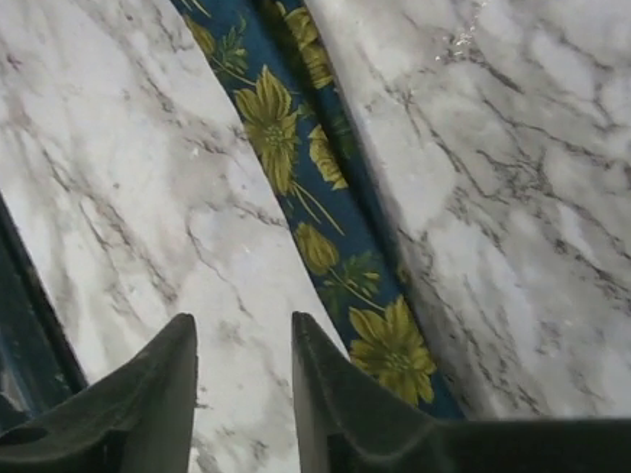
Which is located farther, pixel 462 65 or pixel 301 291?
pixel 301 291

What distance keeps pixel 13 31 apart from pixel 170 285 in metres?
0.175

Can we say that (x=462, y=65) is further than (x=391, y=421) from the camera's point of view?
Yes

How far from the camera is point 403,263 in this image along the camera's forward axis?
0.212 metres

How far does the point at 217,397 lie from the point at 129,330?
2.71 inches

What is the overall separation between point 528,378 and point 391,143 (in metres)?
0.092

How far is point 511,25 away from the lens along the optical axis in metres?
0.175

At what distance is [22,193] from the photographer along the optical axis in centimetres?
34.5

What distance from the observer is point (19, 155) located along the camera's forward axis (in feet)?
1.106

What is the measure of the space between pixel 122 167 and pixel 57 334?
0.145 m

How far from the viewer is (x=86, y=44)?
281 millimetres

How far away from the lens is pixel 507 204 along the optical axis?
18.7 cm

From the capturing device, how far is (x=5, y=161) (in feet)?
1.142

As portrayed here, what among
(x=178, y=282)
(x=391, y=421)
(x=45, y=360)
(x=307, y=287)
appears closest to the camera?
(x=391, y=421)

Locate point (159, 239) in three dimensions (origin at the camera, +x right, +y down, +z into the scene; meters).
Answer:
(-0.079, 0.002, 0.282)

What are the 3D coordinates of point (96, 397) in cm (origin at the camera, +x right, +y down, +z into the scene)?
(-3.5, 2.6, 8.8)

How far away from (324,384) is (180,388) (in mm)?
31

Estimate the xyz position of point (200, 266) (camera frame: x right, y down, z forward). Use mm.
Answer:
(-56, 15, 270)

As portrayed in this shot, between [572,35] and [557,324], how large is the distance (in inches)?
3.44

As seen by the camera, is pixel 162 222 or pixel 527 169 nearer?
pixel 527 169

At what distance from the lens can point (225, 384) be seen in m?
0.280

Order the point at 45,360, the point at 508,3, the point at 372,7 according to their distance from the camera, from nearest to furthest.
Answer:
the point at 508,3 < the point at 372,7 < the point at 45,360

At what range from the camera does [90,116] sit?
291 millimetres
